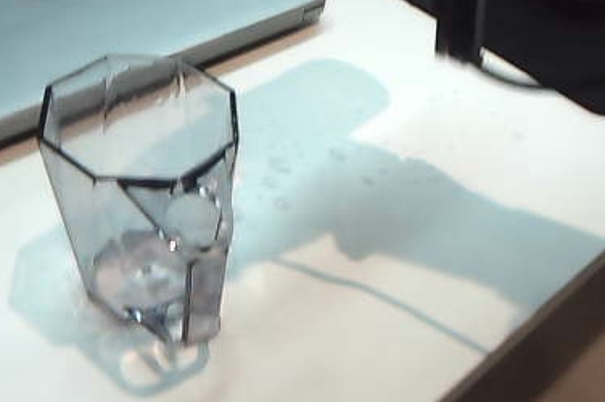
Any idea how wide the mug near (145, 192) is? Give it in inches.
2.7in
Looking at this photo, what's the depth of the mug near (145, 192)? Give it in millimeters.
263mm
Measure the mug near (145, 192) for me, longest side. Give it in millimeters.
119mm
